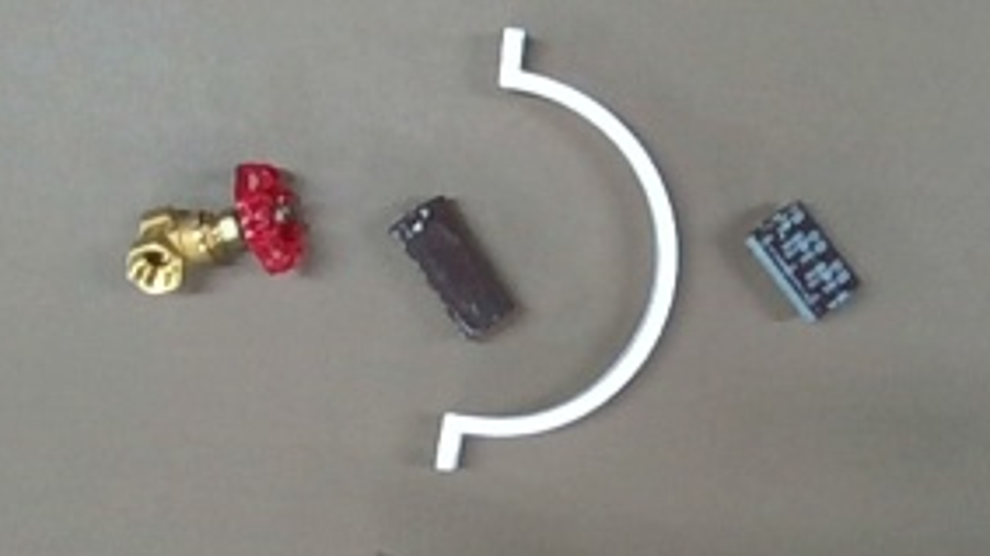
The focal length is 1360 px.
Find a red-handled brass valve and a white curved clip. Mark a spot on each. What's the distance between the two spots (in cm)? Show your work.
Red-handled brass valve: pixel (180, 239), depth ~ 60.0 cm
White curved clip: pixel (515, 75), depth ~ 59.1 cm
Difference in the image plane ~ 16.4 cm
Depth difference = 60.0 - 59.1 = 0.9 cm
Straight-line distance = sqrt(difference in the image plane**2 + depth difference**2) = sqrt(16.4**2 + 0.9**2) = 16.4 cm
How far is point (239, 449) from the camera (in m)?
0.640
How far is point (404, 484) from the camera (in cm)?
63.7
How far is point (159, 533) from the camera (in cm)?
64.7
